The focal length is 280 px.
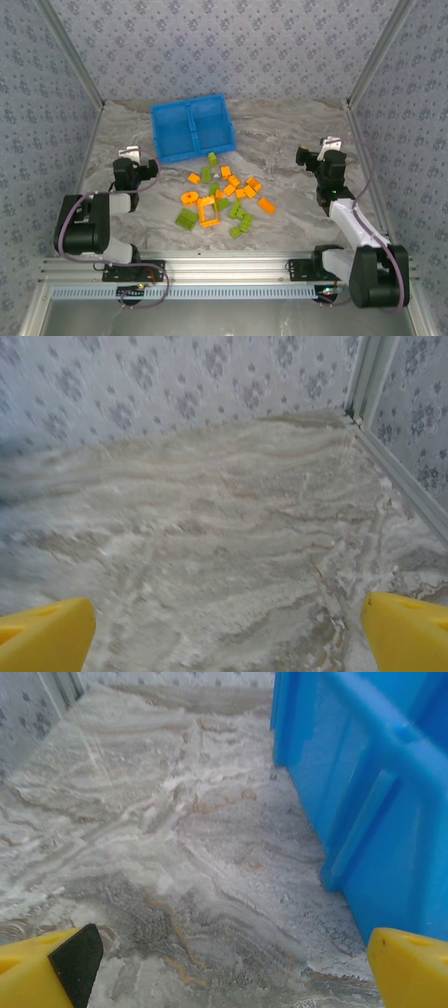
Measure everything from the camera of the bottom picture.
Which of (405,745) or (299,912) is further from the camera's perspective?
(299,912)

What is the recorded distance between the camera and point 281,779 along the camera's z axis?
257 mm

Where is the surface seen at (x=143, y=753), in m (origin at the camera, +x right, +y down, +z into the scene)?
(-0.088, -0.090, 0.287)

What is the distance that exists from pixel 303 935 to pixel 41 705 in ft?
1.48

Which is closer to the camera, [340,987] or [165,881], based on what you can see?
[340,987]

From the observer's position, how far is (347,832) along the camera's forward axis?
0.16 m

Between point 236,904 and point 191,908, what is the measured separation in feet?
0.10

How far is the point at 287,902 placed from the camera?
0.18 meters

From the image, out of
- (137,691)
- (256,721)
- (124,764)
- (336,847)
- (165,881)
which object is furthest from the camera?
(137,691)

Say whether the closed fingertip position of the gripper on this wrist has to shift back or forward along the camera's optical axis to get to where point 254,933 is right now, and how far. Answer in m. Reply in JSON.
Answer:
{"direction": "forward", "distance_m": 0.075}

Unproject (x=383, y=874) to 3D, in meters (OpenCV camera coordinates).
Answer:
(0.075, 0.016, 0.131)

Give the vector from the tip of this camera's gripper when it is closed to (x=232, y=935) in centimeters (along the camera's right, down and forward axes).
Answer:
(0.2, 2.3, 7.5)

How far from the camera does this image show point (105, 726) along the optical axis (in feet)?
1.07

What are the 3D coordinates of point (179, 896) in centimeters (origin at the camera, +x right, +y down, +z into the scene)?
(-3.3, 3.8, 18.5)

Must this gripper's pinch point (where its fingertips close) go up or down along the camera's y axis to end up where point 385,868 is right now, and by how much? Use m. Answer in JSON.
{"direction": "up", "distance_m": 0.022}

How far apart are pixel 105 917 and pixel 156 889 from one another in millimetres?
36

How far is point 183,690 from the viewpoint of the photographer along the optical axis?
14.99 inches

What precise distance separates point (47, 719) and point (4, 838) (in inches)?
10.06

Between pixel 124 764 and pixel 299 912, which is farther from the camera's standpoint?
pixel 124 764

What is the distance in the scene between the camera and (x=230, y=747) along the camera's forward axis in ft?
0.95

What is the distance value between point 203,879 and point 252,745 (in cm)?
16.8

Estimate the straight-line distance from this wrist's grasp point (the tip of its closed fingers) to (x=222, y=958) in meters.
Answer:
0.07

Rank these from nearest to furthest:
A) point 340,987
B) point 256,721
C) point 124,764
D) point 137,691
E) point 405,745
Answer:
point 405,745
point 340,987
point 124,764
point 256,721
point 137,691

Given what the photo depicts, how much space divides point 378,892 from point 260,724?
247mm

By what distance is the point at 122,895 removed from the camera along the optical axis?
0.610 feet

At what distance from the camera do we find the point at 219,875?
19.4 centimetres

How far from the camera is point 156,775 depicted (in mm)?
264
